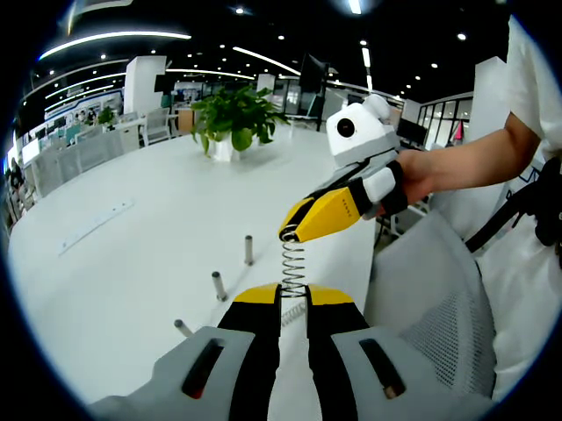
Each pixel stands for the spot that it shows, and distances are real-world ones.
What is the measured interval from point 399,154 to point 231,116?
0.55m

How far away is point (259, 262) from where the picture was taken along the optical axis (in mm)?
304

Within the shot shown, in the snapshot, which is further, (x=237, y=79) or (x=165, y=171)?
(x=237, y=79)

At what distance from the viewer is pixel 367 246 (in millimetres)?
376

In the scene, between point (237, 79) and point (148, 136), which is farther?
point (237, 79)

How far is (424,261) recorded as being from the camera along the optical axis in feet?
0.71

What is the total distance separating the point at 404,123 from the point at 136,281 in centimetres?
370.4

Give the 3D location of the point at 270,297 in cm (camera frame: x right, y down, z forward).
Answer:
(-0.9, 4.9, 8.9)

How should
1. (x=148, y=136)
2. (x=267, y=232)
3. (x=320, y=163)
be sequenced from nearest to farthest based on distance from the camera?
(x=267, y=232), (x=320, y=163), (x=148, y=136)

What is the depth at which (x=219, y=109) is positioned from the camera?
1.789 ft

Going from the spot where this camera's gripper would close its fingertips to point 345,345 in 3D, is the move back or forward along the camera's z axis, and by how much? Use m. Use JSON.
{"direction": "back", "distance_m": 0.063}

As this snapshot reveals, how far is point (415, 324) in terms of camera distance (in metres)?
0.16

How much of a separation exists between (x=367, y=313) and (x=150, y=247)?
41.2 centimetres

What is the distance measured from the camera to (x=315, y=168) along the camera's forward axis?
742 millimetres

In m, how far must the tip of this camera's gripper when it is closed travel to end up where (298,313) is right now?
0.15

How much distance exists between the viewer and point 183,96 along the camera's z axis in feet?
15.36

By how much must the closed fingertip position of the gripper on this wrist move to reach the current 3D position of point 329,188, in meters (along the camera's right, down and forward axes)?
(0.038, -0.075, 0.067)

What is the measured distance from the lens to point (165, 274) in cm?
24.0

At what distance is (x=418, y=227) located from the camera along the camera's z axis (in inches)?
10.44

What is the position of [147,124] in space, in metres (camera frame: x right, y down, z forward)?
(-2.218, -1.262, 2.099)

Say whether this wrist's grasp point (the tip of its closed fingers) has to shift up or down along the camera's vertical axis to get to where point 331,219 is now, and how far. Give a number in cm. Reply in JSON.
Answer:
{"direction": "up", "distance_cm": 4.8}

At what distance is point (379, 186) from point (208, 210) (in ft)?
1.23

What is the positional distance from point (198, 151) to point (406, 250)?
871 millimetres

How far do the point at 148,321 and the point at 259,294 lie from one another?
0.23 metres

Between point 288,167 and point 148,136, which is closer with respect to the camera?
point 288,167

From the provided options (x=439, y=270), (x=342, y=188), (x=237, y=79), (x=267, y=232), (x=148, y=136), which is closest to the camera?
(x=342, y=188)

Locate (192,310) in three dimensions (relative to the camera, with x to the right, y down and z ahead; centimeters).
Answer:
(-13.3, 14.8, 20.4)
